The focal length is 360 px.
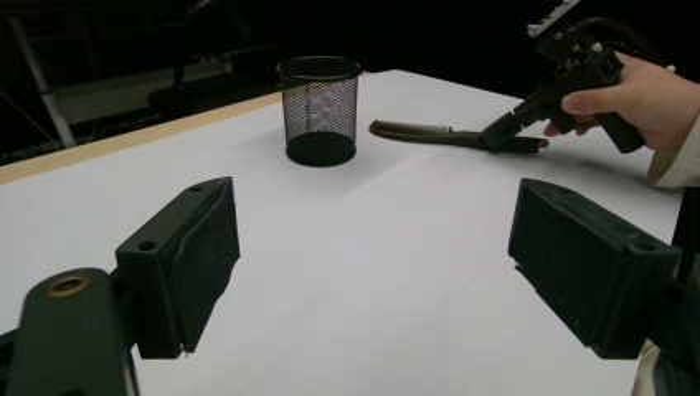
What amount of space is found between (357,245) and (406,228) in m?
0.05

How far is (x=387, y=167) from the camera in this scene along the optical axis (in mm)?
402

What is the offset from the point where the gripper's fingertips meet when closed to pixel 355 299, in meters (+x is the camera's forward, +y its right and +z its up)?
(0.135, -0.006, -0.068)

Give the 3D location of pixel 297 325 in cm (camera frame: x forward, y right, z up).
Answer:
(22.8, -3.3, -8.1)

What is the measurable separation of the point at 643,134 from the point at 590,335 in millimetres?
378

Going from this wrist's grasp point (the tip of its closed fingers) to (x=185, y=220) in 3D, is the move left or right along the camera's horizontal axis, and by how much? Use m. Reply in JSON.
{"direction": "left", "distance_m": 0.046}

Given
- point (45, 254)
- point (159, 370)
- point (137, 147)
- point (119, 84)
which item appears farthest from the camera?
point (119, 84)

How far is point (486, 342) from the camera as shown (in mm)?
221

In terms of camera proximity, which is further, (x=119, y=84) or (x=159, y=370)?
(x=119, y=84)

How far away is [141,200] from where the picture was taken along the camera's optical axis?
338 mm

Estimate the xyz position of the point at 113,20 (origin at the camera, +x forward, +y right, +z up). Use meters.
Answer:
(1.553, -1.036, 0.778)

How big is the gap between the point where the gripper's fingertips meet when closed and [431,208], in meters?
0.24

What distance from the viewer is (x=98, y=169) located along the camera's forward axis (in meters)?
0.38

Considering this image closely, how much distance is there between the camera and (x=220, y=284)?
93 mm

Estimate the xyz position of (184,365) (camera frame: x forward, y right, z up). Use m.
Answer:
(0.203, -0.095, -0.096)

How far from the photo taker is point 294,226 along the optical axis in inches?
12.25

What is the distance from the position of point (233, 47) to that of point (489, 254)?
3.474 feet

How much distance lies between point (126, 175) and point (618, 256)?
420 mm

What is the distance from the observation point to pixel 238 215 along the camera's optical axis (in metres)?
0.32

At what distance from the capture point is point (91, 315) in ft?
0.19

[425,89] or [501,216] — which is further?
[425,89]

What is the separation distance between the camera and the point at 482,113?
0.55m

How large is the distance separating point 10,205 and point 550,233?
0.43 m

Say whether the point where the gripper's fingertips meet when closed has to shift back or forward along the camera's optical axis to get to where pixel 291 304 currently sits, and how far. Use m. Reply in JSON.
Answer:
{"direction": "forward", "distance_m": 0.130}

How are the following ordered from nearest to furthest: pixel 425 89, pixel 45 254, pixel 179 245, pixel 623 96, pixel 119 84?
pixel 179 245 < pixel 45 254 < pixel 623 96 < pixel 425 89 < pixel 119 84

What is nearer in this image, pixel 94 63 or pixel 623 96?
pixel 623 96
